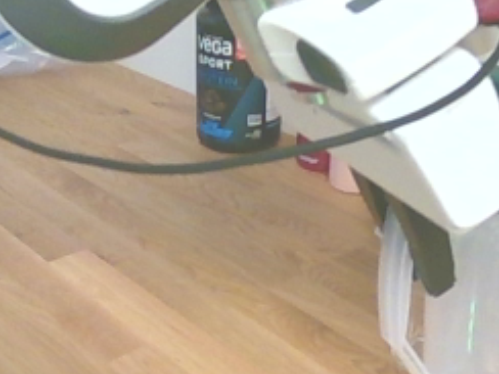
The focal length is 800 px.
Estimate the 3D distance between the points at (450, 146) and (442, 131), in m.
0.007
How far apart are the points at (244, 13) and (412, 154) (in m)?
0.104
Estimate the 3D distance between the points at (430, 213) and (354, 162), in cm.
7.5
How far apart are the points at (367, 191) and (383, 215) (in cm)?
1.8
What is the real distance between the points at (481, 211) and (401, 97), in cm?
6.4
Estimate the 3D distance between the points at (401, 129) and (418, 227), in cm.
12.4
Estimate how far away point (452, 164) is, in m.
0.340
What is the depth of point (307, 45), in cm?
34.3
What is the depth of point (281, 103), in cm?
50.2
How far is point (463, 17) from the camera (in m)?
0.326
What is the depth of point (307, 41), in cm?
34.3
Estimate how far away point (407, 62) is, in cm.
32.4
